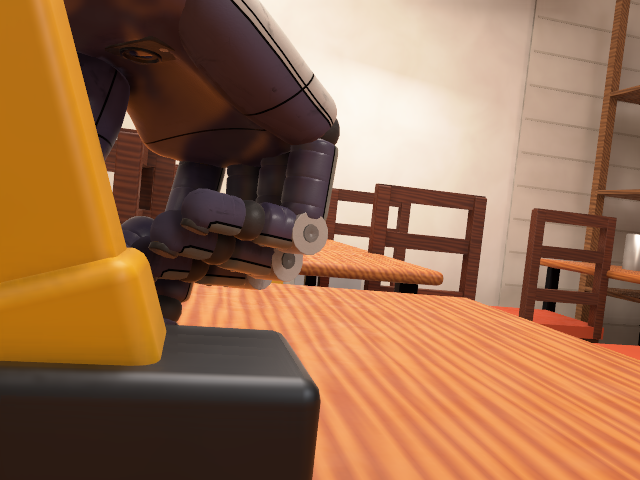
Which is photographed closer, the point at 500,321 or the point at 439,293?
the point at 500,321

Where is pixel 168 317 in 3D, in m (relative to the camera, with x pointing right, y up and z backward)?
(-0.053, -0.027, -0.194)

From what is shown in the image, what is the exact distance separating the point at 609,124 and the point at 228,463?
3434 mm

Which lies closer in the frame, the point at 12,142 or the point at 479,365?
the point at 12,142

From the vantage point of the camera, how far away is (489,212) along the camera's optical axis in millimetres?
3140

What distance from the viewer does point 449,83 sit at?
3031mm

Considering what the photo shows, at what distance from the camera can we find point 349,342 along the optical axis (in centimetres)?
49.1

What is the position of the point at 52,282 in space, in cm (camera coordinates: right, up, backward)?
(-4.0, -0.6, -8.3)

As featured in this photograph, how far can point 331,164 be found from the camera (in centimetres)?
17.7

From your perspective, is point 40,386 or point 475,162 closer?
point 40,386

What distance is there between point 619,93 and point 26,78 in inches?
134.09

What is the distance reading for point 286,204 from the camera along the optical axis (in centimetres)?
17.5

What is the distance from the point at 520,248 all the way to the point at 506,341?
9.135 ft

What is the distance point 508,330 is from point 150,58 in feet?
1.865

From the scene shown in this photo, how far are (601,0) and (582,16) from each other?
15.7 cm

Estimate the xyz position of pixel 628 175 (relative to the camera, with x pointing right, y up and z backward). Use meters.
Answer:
(1.846, 0.386, -3.309)

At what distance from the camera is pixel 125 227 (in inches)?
7.25

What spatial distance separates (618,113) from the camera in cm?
326.4

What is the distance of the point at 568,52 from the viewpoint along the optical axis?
3162 mm

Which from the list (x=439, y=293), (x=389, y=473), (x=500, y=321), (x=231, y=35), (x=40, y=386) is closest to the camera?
(x=40, y=386)

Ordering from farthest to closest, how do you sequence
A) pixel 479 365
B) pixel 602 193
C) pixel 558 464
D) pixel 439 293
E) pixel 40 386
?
pixel 602 193 → pixel 439 293 → pixel 479 365 → pixel 558 464 → pixel 40 386

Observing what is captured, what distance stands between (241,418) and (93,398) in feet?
0.070

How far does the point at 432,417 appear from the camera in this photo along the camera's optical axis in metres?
0.322
